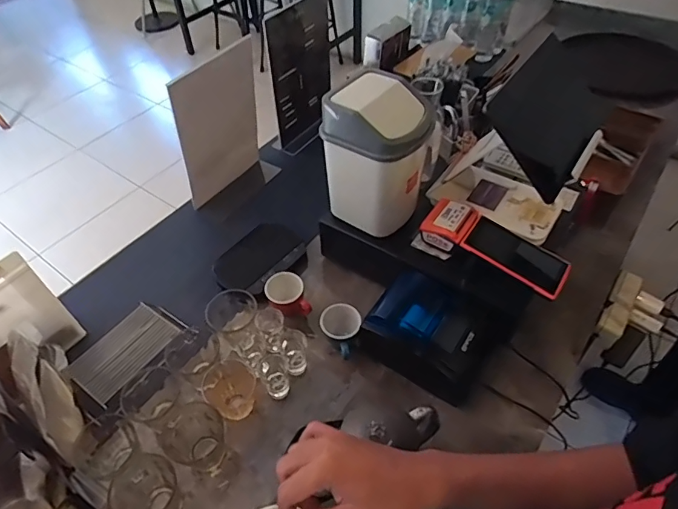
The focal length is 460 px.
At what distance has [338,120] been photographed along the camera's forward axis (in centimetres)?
63.7

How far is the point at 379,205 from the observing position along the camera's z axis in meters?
0.72

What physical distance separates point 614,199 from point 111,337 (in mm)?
929

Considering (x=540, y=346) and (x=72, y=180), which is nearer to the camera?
(x=540, y=346)

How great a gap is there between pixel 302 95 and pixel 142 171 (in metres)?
1.80

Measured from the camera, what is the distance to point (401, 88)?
673mm

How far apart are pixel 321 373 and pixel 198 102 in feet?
1.72

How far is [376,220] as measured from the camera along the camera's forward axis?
74.1 centimetres

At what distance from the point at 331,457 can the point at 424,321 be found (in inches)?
13.69

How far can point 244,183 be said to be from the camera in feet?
3.31

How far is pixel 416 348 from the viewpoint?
0.65m

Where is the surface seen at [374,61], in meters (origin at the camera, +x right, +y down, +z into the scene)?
(0.086, -0.477, 1.141)

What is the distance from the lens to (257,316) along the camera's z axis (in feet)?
2.38

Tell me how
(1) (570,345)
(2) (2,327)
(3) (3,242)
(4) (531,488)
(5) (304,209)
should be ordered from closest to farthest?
(4) (531,488) → (2) (2,327) → (1) (570,345) → (5) (304,209) → (3) (3,242)

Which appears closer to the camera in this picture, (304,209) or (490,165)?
(490,165)

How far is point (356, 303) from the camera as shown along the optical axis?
853 mm

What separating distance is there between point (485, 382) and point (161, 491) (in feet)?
1.58

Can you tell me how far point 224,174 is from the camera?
95.6 centimetres

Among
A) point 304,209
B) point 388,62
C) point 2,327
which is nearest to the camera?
point 2,327

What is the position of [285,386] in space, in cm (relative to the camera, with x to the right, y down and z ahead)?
(-8.2, 20.1, 69.4)

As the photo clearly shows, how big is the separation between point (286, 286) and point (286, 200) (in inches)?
12.82

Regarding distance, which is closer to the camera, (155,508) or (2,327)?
(155,508)

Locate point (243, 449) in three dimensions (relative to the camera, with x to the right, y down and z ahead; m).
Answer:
(-0.140, 0.284, 0.663)
